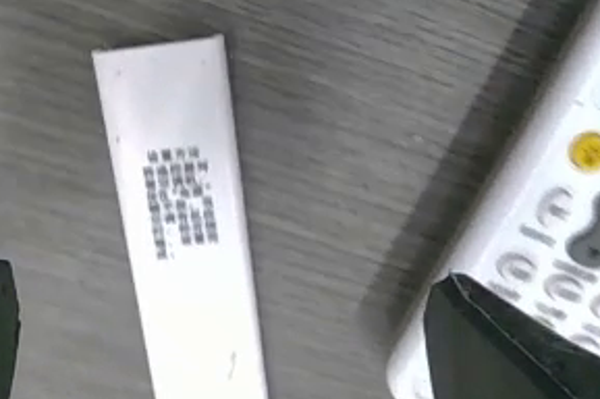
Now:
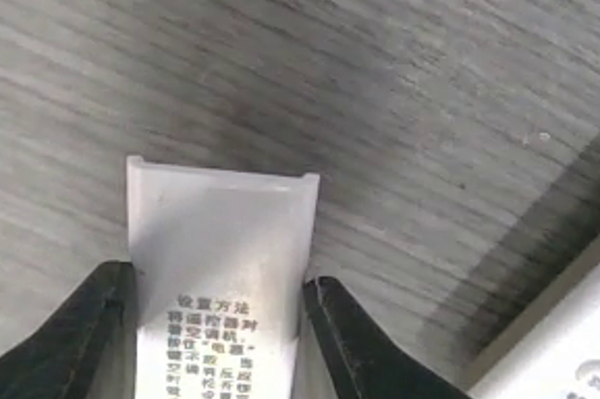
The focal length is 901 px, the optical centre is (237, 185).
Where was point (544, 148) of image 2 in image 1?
[421, 148]
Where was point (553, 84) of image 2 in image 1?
[414, 98]
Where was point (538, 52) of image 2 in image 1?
[399, 77]
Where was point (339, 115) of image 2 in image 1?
[263, 145]
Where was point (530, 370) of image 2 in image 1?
hidden
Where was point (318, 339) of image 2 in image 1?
on the gripper
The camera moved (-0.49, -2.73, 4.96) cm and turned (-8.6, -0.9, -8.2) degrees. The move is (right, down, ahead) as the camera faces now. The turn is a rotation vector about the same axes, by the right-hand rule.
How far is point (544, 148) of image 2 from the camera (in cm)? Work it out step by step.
Match in image 1: (421, 148)
Lens distortion: small
Corrected for the turn = (421, 148) rotated by (8.6, 0.9, 8.2) degrees = (452, 39)
Shift in y = 39 - 148 = -109 px
Pixels from centre = 39 - 185 = -146 px
Depth = (focal length * move down - pixels from centre * move ahead) / shift = (901 * (-2.73) - (-146) * 4.96) / (-109) = (-2459.73 - (-724.16)) / (-109) = -1735.57 / (-109) = 15.9 cm
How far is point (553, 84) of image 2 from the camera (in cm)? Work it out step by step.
Match in image 1: (414, 98)
Lens distortion: small
Corrected for the turn = (414, 98) rotated by (8.6, 0.9, 8.2) degrees = (454, -13)
Shift in x = 454 - 553 = -99 px
Pixels from centre = 454 - 237 = 217 px
Depth = (focal length * move right - pixels from centre * move ahead) / shift = (901 * (-0.49) - 217 * 4.96) / (-99) = (-441.49 - 1076.32) / (-99) = -1517.81 / (-99) = 15.3 cm
